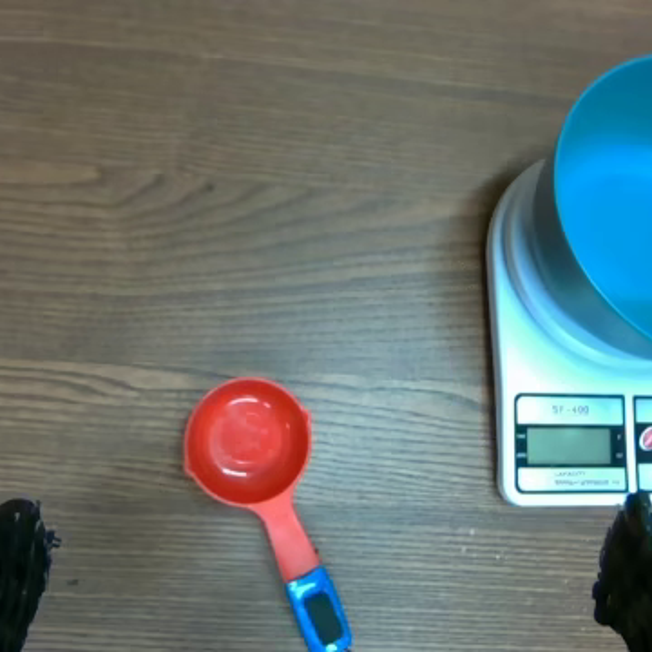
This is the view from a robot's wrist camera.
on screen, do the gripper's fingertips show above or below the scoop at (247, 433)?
below
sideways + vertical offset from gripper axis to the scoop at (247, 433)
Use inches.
left: 1.8 / down: 4.6
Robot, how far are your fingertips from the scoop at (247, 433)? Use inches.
8.8
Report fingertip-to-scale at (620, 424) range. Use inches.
11.6
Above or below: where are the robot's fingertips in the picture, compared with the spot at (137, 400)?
below
